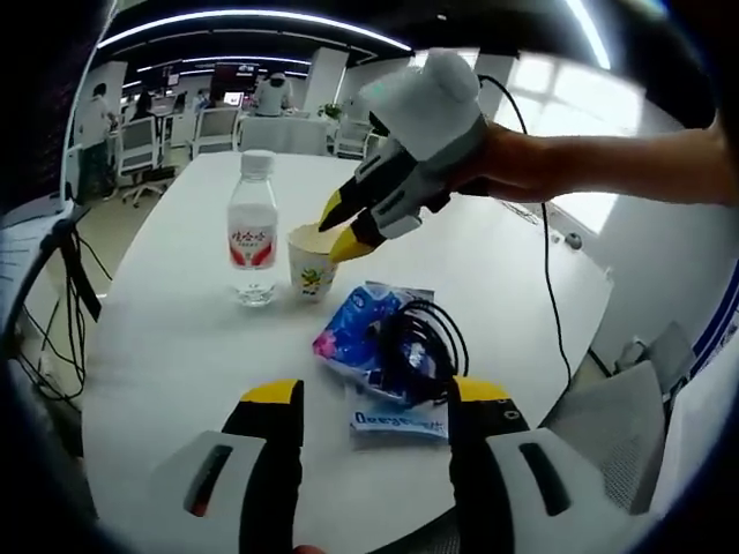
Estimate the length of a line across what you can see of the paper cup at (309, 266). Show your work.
True size ≈ 9.3 cm
Edges: (306, 299), (315, 224)
Size in pixels = √((315 - 306)² + (299 - 224)²) = 76 px
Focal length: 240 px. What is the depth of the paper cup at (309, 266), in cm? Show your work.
Depth = focal length × true size / size in pixels = 240 × 9.3 / 76 = 29.4 cm
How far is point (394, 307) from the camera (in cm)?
28.0
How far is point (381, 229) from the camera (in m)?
0.19
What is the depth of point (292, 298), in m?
0.30
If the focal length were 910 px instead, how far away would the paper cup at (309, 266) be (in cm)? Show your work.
Depth = focal length × true size / size in pixels = 910 × 9.3 / 76 = 111.4 cm
